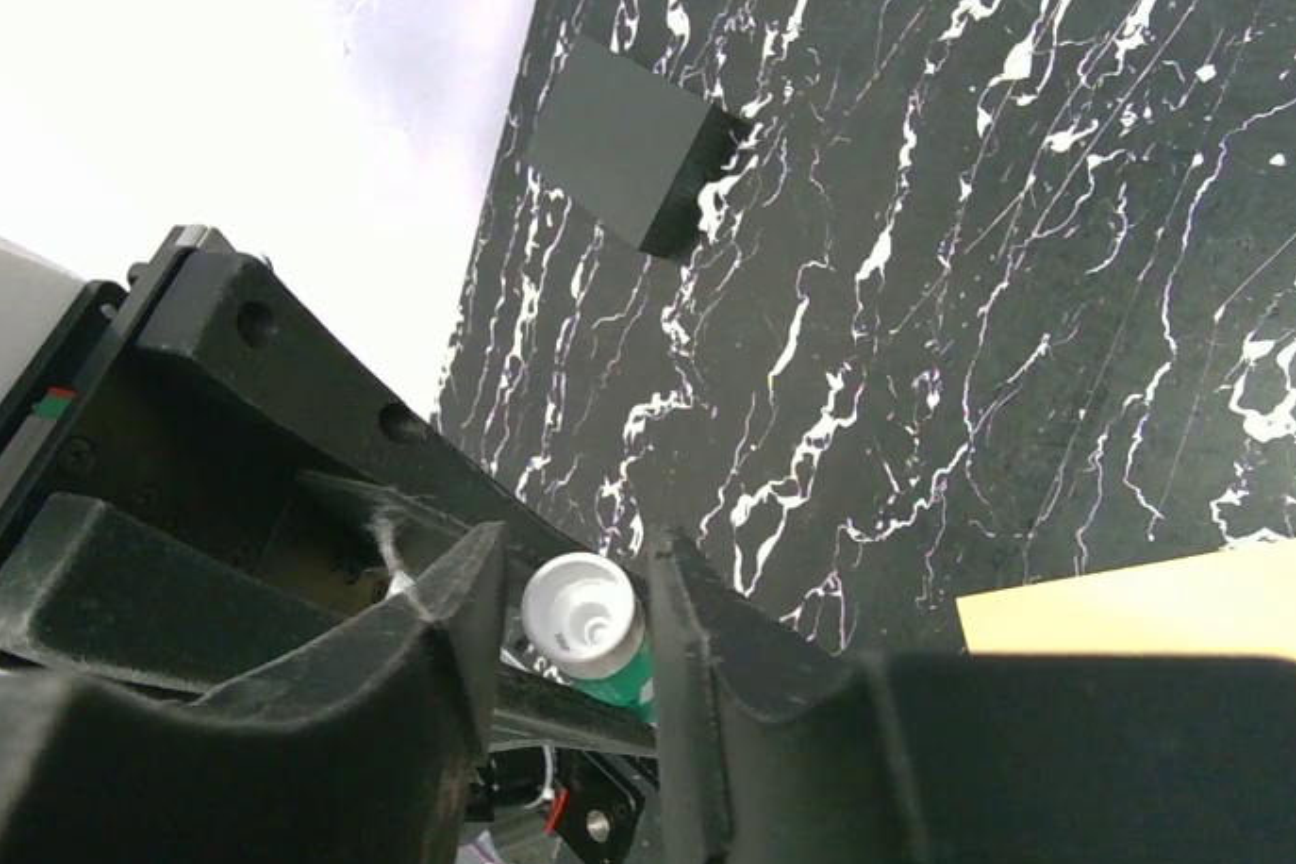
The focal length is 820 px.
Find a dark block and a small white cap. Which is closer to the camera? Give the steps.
Dark block: pixel (634, 144), depth ≈ 54.1 cm
Small white cap: pixel (578, 604), depth ≈ 14.1 cm
Compare the depths: 14.1 < 54.1
Closer to the camera: small white cap
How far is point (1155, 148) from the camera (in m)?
0.346
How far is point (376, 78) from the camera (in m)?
0.654
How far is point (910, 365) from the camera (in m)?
0.419
